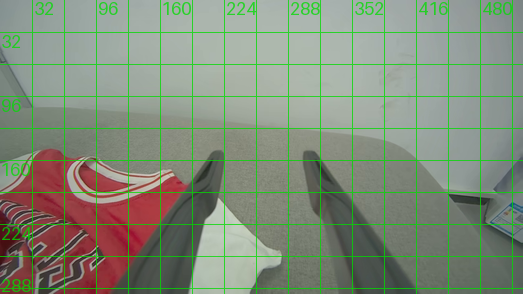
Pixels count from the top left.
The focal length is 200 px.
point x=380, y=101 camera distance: 23.6 inches
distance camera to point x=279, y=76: 23.5 inches
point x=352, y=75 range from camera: 22.5 inches
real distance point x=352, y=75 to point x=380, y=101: 4.9 inches
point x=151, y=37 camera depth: 22.8 inches
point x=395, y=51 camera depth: 20.6 inches
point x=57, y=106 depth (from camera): 30.0 inches
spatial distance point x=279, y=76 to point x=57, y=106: 35.0 inches
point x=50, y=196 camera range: 9.7 inches
